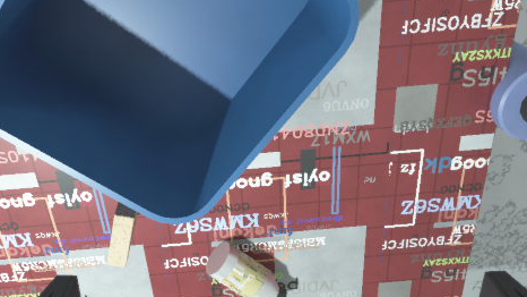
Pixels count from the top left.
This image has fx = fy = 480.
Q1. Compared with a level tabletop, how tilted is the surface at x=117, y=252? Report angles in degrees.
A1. 0

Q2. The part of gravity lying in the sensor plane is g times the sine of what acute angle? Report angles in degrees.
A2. 29

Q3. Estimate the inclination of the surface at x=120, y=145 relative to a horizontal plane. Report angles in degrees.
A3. 90

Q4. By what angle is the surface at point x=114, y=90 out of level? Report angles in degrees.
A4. 0

